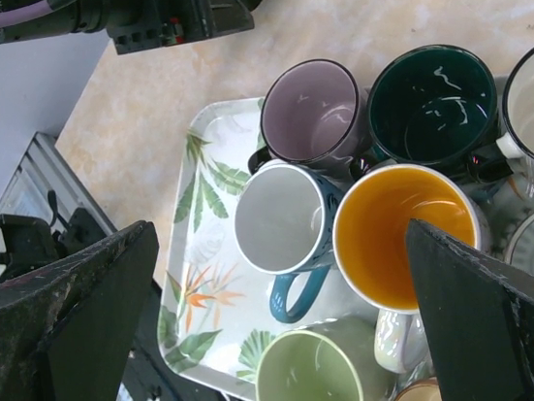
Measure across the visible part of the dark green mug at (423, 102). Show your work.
Actual span ≈ 9.1 cm
Endpoints: (373, 85), (497, 128)
Span in pixels = sqrt((497 - 373)^2 + (128 - 85)^2) = 131 px
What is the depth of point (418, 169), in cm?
24.9
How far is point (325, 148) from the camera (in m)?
0.41
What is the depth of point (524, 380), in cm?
7.5
